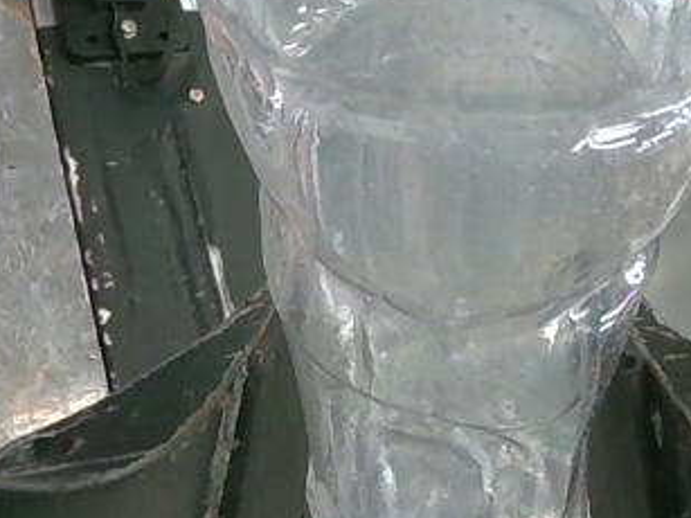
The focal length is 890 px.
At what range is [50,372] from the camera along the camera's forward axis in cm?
44.0

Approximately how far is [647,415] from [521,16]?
1.85 inches

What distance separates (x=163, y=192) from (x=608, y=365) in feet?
1.326

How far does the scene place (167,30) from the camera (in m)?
0.521

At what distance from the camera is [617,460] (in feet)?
0.360

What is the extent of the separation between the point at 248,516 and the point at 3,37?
46.4cm

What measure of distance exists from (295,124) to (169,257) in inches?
15.85

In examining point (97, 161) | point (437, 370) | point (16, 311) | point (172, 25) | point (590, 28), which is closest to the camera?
point (590, 28)

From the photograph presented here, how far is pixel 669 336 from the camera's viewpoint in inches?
4.31

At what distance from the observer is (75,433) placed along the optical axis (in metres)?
0.085

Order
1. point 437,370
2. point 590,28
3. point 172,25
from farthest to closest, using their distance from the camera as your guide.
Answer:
1. point 172,25
2. point 437,370
3. point 590,28

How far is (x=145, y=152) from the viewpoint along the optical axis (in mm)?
498

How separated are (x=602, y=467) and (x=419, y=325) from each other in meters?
0.041

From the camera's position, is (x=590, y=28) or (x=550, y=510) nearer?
(x=590, y=28)

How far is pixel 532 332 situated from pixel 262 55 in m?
0.043

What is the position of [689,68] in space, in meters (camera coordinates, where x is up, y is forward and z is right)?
(0.018, 0.079, 0.033)

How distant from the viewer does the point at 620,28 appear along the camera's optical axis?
0.247 feet

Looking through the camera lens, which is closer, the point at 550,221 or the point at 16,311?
the point at 550,221

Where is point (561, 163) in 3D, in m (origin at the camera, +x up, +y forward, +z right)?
(0.009, 0.082, 0.021)

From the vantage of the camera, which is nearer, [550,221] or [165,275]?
[550,221]

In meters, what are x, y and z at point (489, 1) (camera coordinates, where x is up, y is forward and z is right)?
(0.022, 0.074, 0.012)

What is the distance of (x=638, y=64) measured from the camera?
7.8 centimetres

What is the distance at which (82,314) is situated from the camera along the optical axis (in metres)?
0.456
